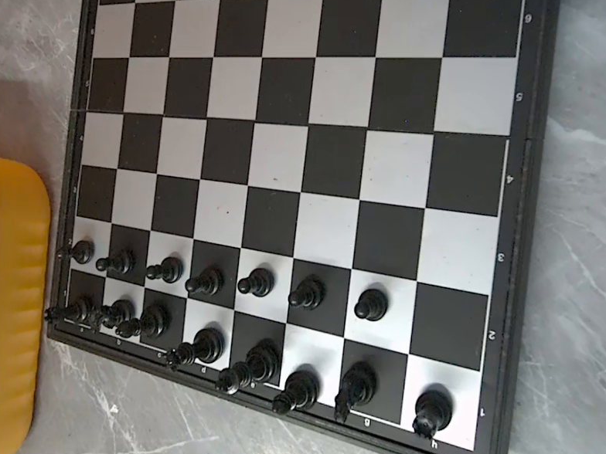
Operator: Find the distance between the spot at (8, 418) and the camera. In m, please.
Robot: 0.392 m
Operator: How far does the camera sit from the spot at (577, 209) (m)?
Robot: 0.258 m
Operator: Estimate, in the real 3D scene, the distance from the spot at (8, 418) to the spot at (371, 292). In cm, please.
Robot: 29.7 cm
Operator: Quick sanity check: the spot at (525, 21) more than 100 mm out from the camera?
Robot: yes
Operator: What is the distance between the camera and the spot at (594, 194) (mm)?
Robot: 255 mm
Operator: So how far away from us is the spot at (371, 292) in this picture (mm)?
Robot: 279 mm
